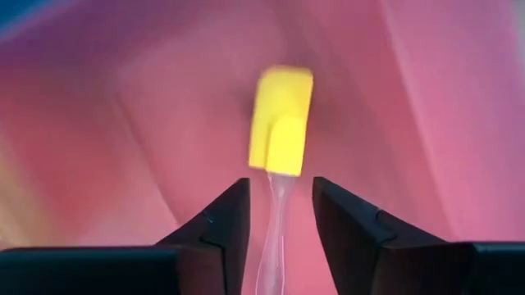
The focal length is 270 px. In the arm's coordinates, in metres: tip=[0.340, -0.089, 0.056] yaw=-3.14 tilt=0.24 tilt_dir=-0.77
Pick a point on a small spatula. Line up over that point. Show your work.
Small spatula: pixel (280, 123)
Where the gripper would land: (292, 165)
Offset right in the picture ≈ -0.007 m
Offset up in the picture ≈ 0.023 m
Picture right, in the arm's axes = (cos(yaw), sin(yaw)) = (cos(-3.14), sin(-3.14)) = (-1.000, -0.002)
Picture up, in the arm's axes = (-sin(yaw), cos(yaw)) = (0.002, -1.000)
Move = offset right · picture right + offset up · picture up = -0.007 · (-1.000, -0.002) + 0.023 · (0.002, -1.000) = (0.007, -0.023) m
Goal = tip + move = (0.340, -0.089) + (0.007, -0.023) = (0.347, -0.112) m
Length of the move = √(0.007² + (-0.023)²) = 0.024 m
Lined up already (within 0.02 m)? 0.024 ≥ 0.02, so no
